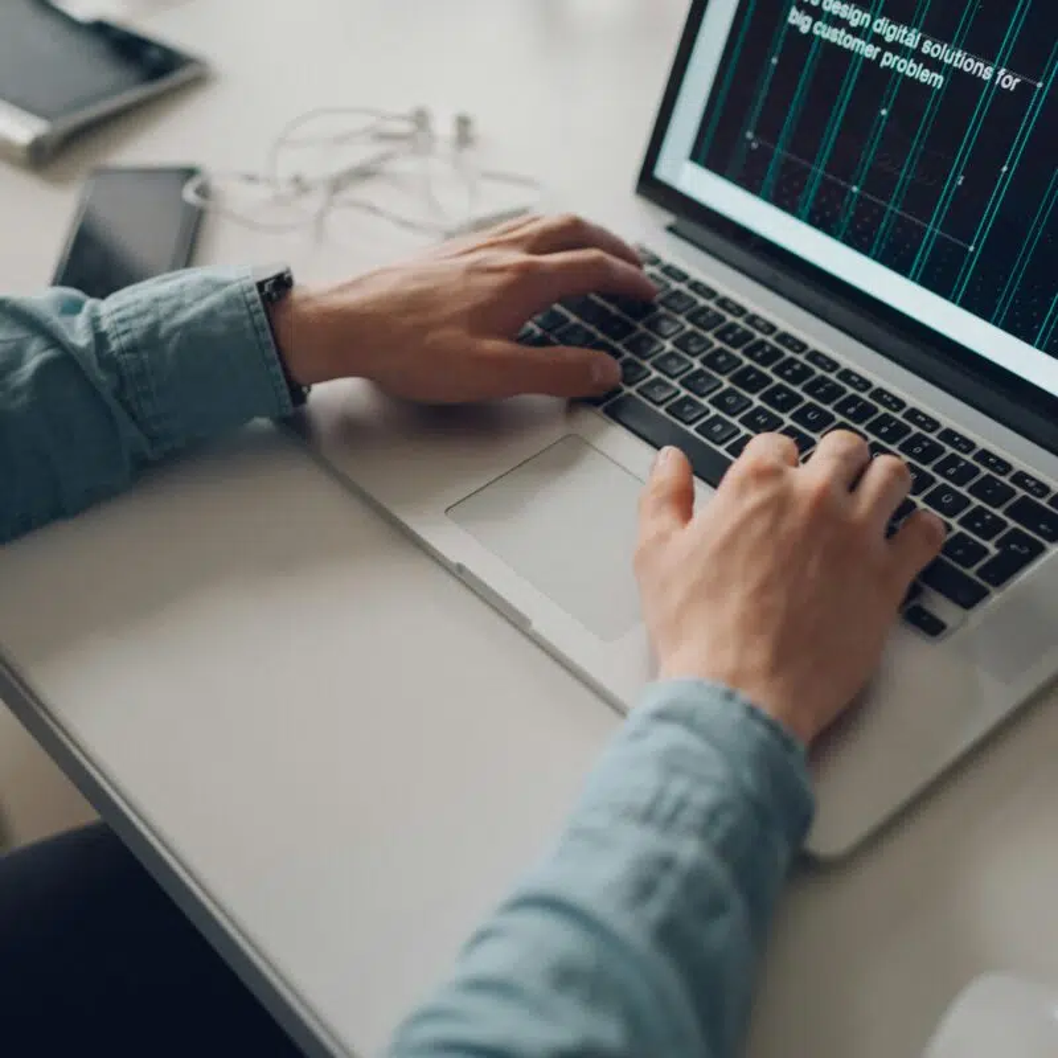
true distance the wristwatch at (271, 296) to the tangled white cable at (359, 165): 19.7 centimetres
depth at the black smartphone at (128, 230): 104.5 centimetres
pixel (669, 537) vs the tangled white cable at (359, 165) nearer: Pixel (669, 537)
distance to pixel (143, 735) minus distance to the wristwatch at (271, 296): -12.8 centimetres
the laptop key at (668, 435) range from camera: 91.5 centimetres
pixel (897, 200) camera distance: 94.3 centimetres
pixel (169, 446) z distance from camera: 90.7 centimetres
